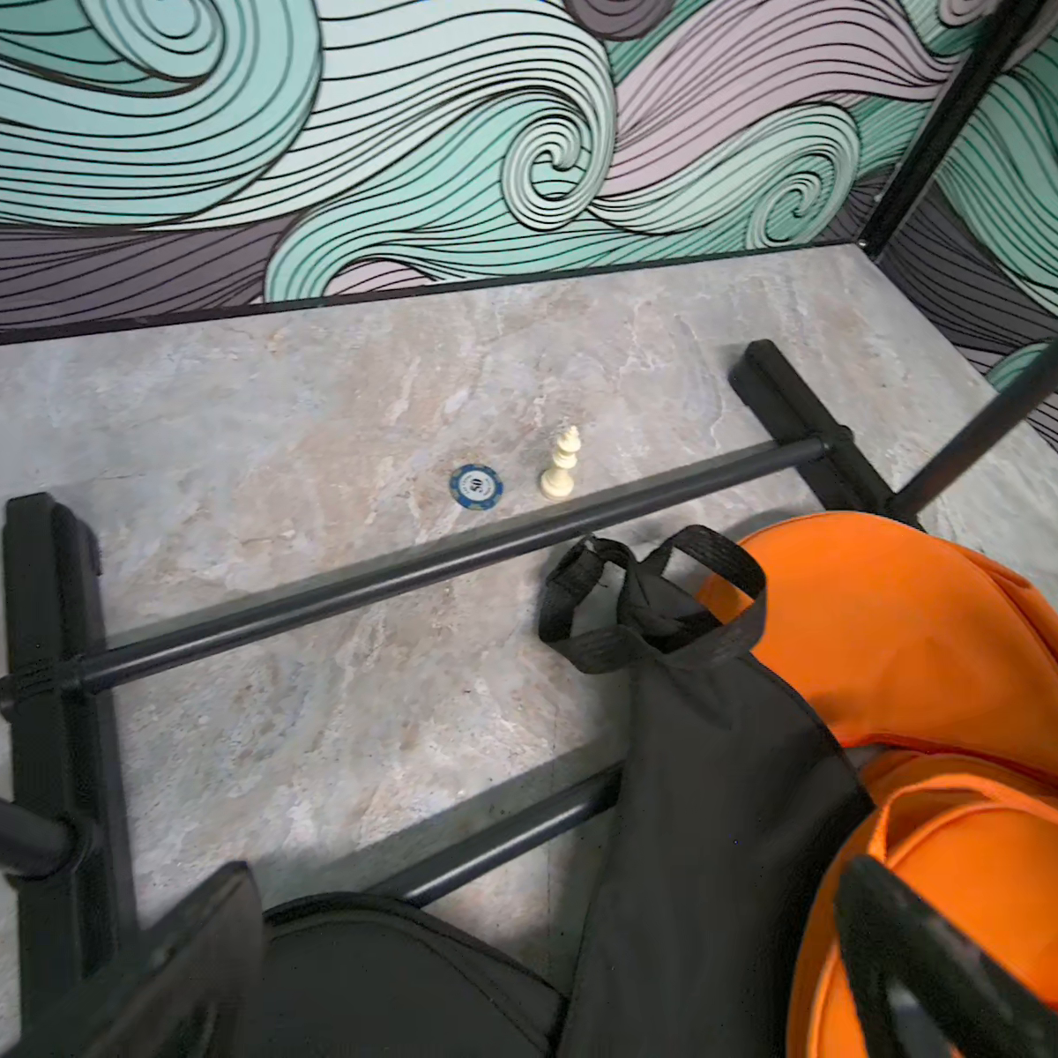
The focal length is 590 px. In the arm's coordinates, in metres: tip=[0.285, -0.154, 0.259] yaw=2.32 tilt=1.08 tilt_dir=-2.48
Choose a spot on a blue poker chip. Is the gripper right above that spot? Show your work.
Blue poker chip: at (479, 487)
Going straight down, the gripper lands at: (470, 938)
Error right in the image ~ -0.011 m
Error up in the image ~ 0.276 m
Image right, in the arm's axes = (cos(yaw), sin(yaw)) = (cos(2.32), sin(2.32)) = (-0.681, 0.732)
Image up, in the arm's axes = (-sin(yaw), cos(yaw)) = (-0.732, -0.681)
Move = error right * image right + error up * image up = -0.011 * (-0.681, 0.732) + 0.276 * (-0.732, -0.681) = (-0.195, -0.196) m
Goal = tip + move = (0.285, -0.154) + (-0.195, -0.196) = (0.090, -0.350) m
Distance to move = sqrt((-0.195)**2 + (-0.196)**2) = 0.276 m
Lined up (within 0.02 m)? 0.276 >= 0.02, so no
